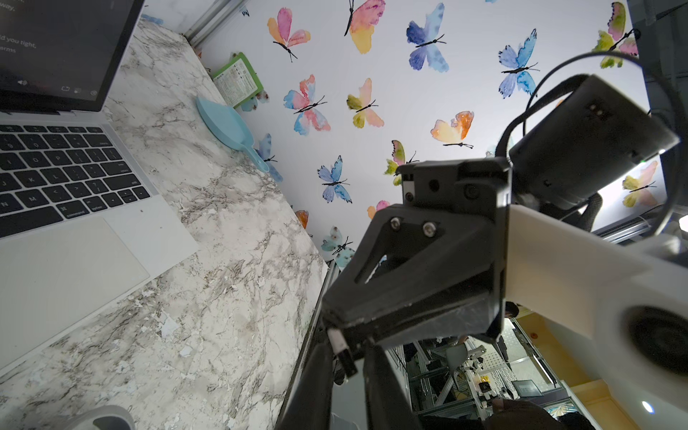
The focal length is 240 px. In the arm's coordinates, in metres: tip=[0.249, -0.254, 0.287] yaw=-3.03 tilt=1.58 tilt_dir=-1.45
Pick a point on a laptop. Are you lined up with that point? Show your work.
Laptop: pixel (94, 233)
Going straight down, the gripper lands at: (347, 355)
Error right in the picture ≈ -0.117 m
Error up in the picture ≈ 0.168 m
Picture right, in the arm's axes = (cos(yaw), sin(yaw)) = (cos(-3.03), sin(-3.03)) = (-0.994, -0.111)
Picture up, in the arm's axes = (-sin(yaw), cos(yaw)) = (0.111, -0.994)
Move = error right × picture right + error up × picture up = -0.117 × (-0.994, -0.111) + 0.168 × (0.111, -0.994) = (0.135, -0.154) m
Target = tip + move = (0.249, -0.254) + (0.135, -0.154) = (0.384, -0.408) m
Distance to move = √(0.135² + (-0.154)²) = 0.205 m
Lined up (within 0.02 m)? 0.205 ≥ 0.02, so no
